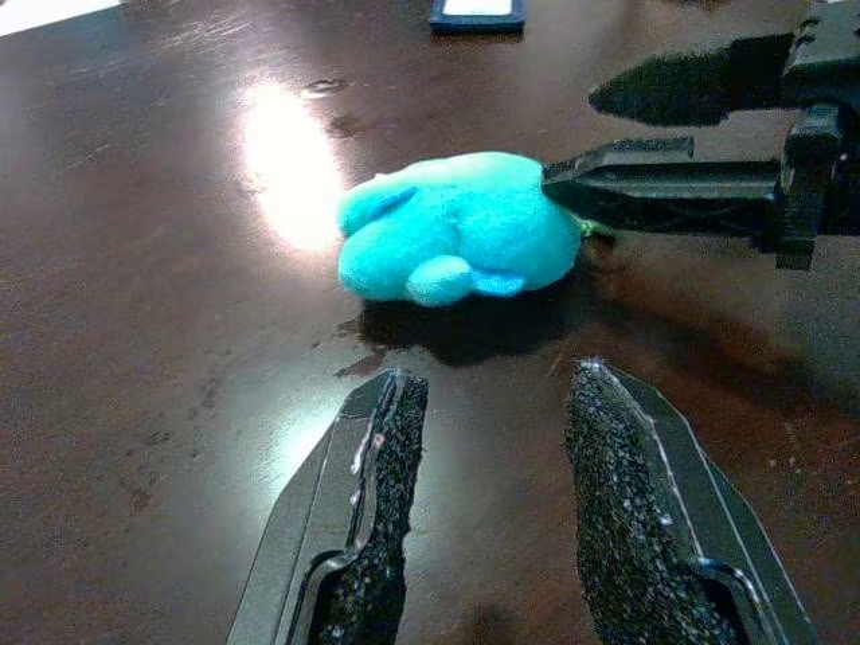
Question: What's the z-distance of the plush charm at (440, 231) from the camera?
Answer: 7.7 in.

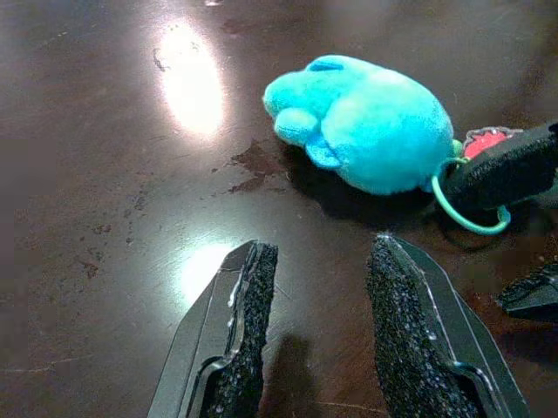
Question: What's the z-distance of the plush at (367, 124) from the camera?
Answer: 6.3 in.

